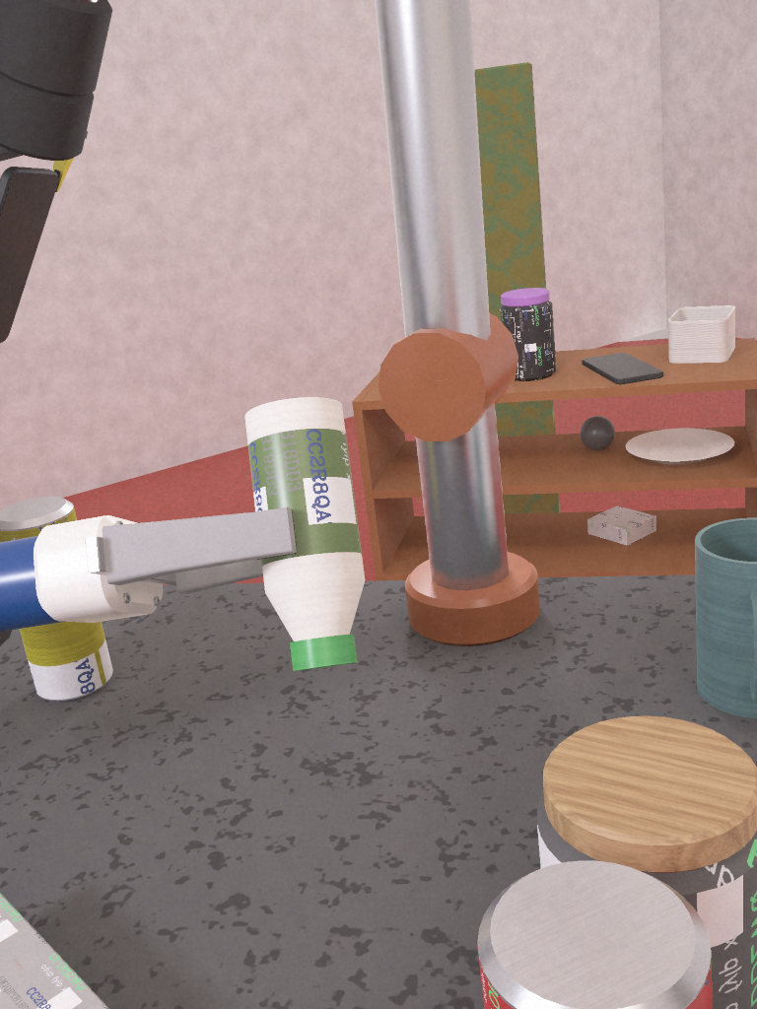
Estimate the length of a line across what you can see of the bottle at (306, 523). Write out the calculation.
Real size ≈ 12.3 cm
Endpoints: (291, 398), (325, 666)
Size in pixels = √((325 − 291)² + (666 − 398)²) = 270 px
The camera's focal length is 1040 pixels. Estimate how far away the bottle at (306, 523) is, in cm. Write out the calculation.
Distance from the camera = focal length × real size / size in pixels = 1040 × 12.3 / 270 = 47.4 cm
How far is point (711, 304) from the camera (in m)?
4.774
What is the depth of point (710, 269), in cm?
472.1
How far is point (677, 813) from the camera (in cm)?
35.9
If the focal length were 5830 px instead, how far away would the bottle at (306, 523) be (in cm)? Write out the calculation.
Distance from the camera = focal length × real size / size in pixels = 5830 × 12.3 / 270 = 265.6 cm
